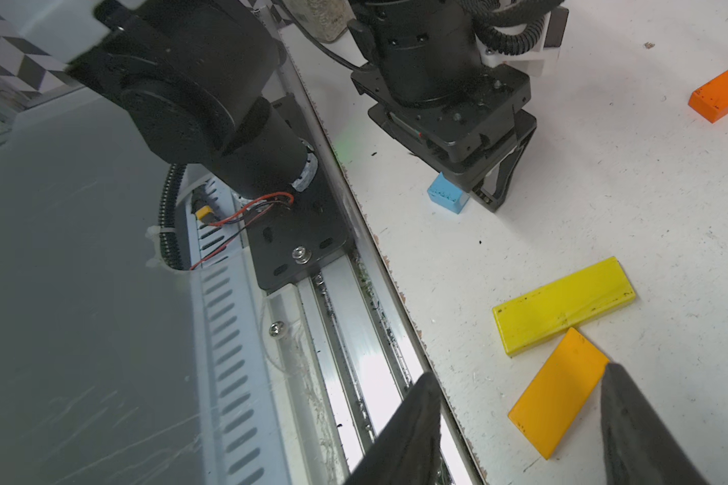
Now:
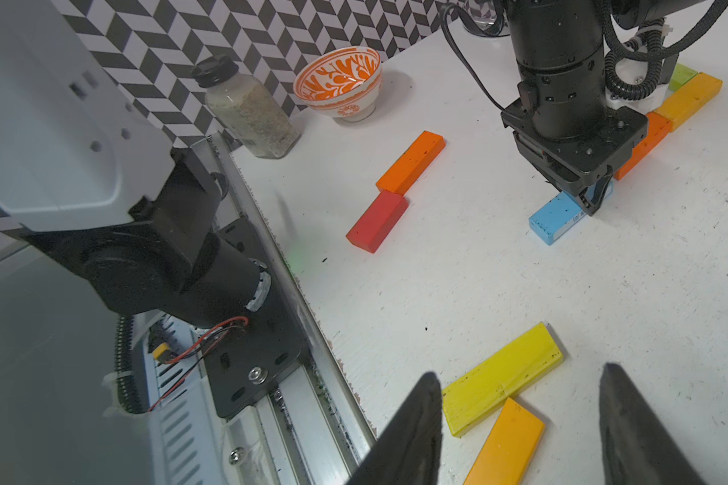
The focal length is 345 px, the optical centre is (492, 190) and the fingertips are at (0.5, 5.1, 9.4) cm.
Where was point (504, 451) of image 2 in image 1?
[562, 381]
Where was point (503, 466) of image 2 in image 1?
[560, 396]
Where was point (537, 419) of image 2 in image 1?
[602, 355]
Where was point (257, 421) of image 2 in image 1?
[298, 300]
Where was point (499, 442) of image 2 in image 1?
[557, 371]
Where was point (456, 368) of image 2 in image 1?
[511, 288]
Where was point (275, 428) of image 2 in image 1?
[315, 311]
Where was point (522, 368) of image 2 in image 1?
[588, 301]
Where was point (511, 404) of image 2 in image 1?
[574, 335]
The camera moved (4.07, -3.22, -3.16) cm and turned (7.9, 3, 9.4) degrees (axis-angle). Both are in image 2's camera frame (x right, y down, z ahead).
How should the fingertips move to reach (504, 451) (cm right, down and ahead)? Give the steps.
In image 1: (562, 381)
Lens distortion: small
Corrected for the turn = (562, 381) rotated by (-7.9, -3, -9.4) degrees = (585, 431)
Disparity in x = 585 - 504 = 81 px
Pixels from centre = 585 - 492 = 93 px
Depth = (focal length * move right - pixels from centre * move ahead) / disparity = (345 * 4.07 - 93 * (-3.16)) / 81 = (1404.15 - (-293.88)) / 81 = 1698.03 / 81 = 21.0 cm
Right of the camera ≈ 0.7 cm
Down from the camera ≈ 14.9 cm
Offset = (right, down, depth) - fingertips = (0.7, 14.9, 21.0) - (0.5, 5.1, 9.4) = (0.2, 9.8, 11.6) cm
Between the fingers? no
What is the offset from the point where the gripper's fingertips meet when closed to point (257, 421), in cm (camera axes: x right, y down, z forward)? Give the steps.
In image 1: (298, 300)
Lens distortion: small
Corrected for the turn = (298, 300) rotated by (-7.9, -3, -9.4) degrees = (287, 395)
Disparity in x = 287 - 257 = 30 px
Pixels from centre = 287 - 492 = -205 px
Depth = (focal length * move right - pixels from centre * move ahead) / disparity = (345 * 4.07 - (-205) * (-3.16)) / 30 = (1404.15 - 647.8) / 30 = 756.35 / 30 = 25.2 cm
Right of the camera ≈ -17.4 cm
Down from the camera ≈ 15.9 cm
Offset = (right, down, depth) - fingertips = (-17.4, 15.9, 25.2) - (0.5, 5.1, 9.4) = (-17.9, 10.8, 15.8) cm
Between the fingers? no
